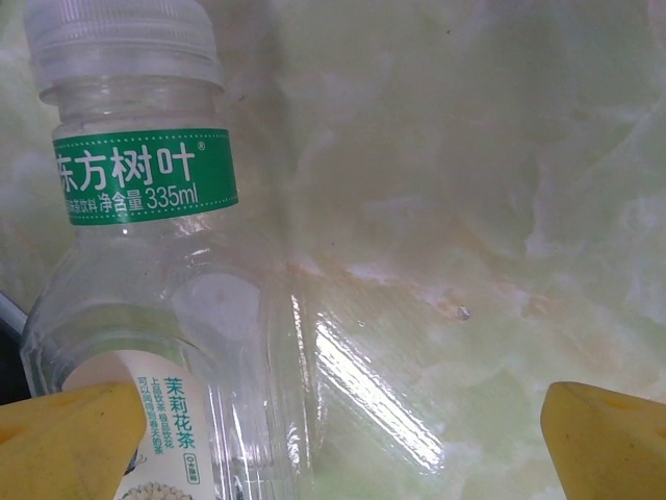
Relative to the camera, the green-banded bottle located at <147, 261> sits at a depth of 9.1 cm.
Relative to the camera, point <135, 132> sits at a depth of 8.4 cm.
Relative to the camera, point <435, 376> sits at a depth of 14.4 cm.
Relative to the camera, point <296, 118> sits at a depth of 12.4 cm.
Relative to the camera, point <158, 74> sits at a depth of 8.9 cm.
Relative to the camera, point <387, 323> sits at a depth of 14.0 cm.
From the viewpoint of this photo, point <333, 406> is 14.9 cm away.
The depth of point <5, 127> is 12.9 cm.
